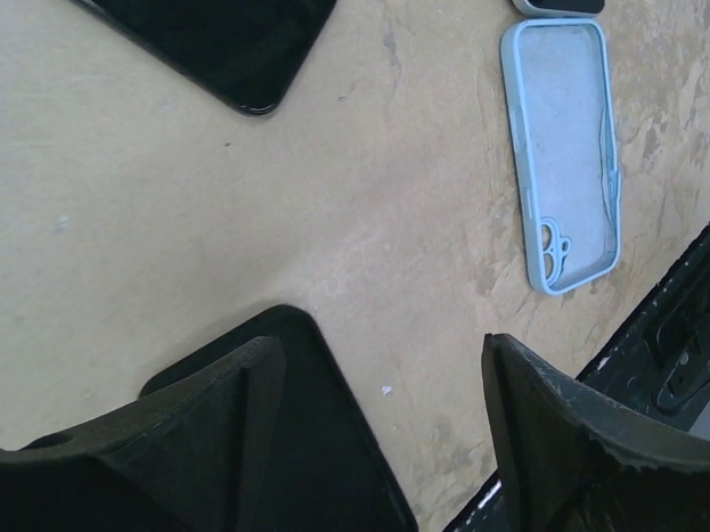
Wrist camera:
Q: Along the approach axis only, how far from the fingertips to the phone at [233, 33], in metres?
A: The phone at [233, 33] lies ahead of the gripper tips, along the gripper axis, by 0.105 metres.
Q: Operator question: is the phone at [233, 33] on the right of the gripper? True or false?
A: false
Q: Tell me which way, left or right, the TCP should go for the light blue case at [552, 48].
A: Relative to my fingers, the light blue case at [552, 48] is on my right.
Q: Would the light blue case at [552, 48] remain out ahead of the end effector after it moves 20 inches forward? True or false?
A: false
